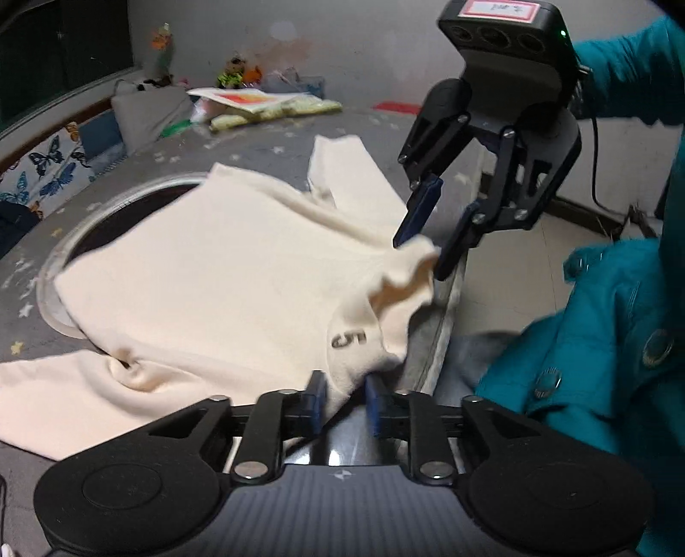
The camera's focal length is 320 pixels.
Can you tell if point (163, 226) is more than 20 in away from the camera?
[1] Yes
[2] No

[2] No

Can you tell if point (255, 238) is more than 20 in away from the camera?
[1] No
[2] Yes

[1] No

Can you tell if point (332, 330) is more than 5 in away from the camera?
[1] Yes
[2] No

[1] Yes

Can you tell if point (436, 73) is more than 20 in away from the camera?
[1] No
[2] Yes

[2] Yes

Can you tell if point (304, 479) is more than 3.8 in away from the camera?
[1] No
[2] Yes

[1] No

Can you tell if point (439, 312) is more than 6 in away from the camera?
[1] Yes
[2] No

[1] Yes

